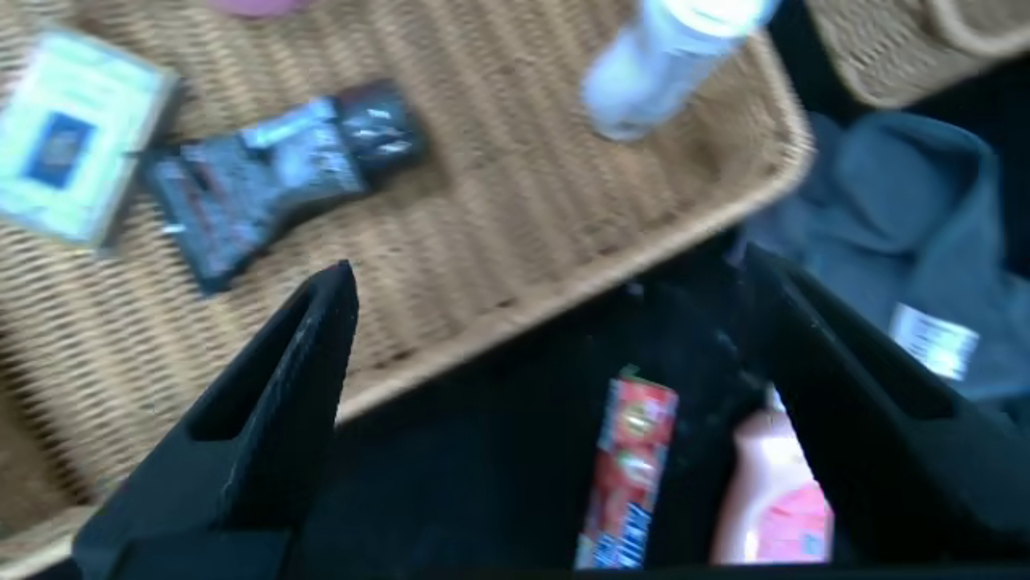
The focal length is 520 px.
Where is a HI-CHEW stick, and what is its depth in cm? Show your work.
Location: (633, 474)
Edges: (596, 467), (659, 481)
Span in pixels = sqrt((659 - 596)^2 + (481 - 467)^2) = 65 px
Physical span: about 3.3 cm
Distance = focal length * physical span / span in pixels = 520 * 3.3 / 65 = 26.4 cm
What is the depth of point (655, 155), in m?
0.294
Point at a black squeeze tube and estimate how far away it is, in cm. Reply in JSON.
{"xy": [284, 161], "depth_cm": 23.6}
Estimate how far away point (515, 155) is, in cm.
28.5
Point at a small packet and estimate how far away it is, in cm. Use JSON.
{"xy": [73, 137], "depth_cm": 24.1}
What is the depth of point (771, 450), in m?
0.271
